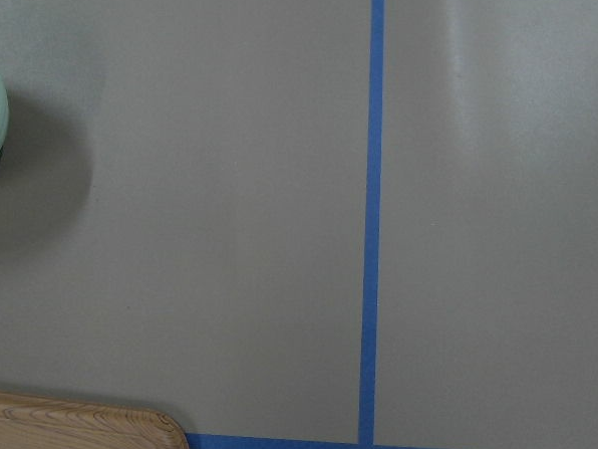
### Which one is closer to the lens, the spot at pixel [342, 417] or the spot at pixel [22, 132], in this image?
The spot at pixel [342, 417]

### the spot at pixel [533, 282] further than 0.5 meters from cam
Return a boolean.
False

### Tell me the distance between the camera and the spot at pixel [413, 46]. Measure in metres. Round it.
Around 0.36 meters

